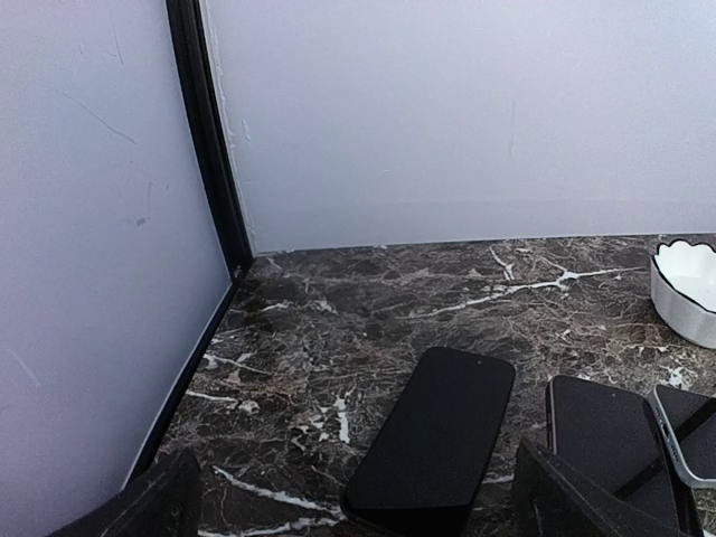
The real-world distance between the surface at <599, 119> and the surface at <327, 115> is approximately 0.332 m.
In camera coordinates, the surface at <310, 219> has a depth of 0.484 m.
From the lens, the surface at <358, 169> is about 0.445 m away.
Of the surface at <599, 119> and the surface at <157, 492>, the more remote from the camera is the surface at <599, 119>.
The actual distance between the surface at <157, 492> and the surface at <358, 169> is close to 0.416 m.
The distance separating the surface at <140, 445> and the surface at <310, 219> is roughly 0.328 m.
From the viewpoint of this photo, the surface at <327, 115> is 0.416 m away.
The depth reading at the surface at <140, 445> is 0.268 m.
